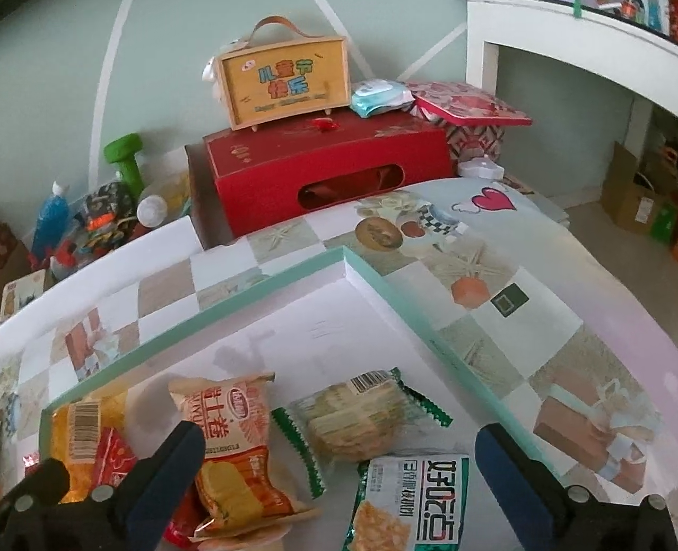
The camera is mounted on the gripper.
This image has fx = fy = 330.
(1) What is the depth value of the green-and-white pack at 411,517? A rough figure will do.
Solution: 0.11 meters
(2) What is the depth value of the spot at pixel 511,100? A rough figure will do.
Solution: 0.71 meters
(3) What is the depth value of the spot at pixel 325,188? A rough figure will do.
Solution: 0.41 meters
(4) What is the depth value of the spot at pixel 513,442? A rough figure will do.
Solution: 0.08 meters
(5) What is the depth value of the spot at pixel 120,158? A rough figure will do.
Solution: 0.43 meters
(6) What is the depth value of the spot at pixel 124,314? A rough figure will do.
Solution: 0.26 meters
